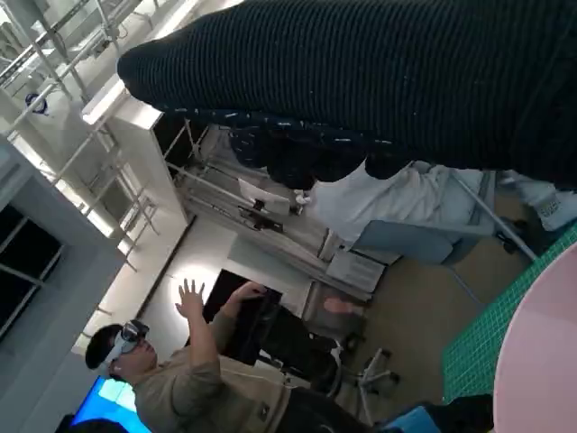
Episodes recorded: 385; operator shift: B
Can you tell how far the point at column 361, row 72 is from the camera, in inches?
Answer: The point at column 361, row 72 sits about 3.0 in away.
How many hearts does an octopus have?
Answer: An octopus has three hearts.
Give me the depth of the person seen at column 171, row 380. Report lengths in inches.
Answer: I'd estimate 44.0 in.
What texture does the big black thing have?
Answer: Ribbed, with fine parallel ridges
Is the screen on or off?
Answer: On, glowing blue
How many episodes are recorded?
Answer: 385 episodes have been recorded.
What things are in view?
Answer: There is a man in a headset, a lit screen, chairs, metal railings, a green mat, a pink rounded object and a black ribbed object.
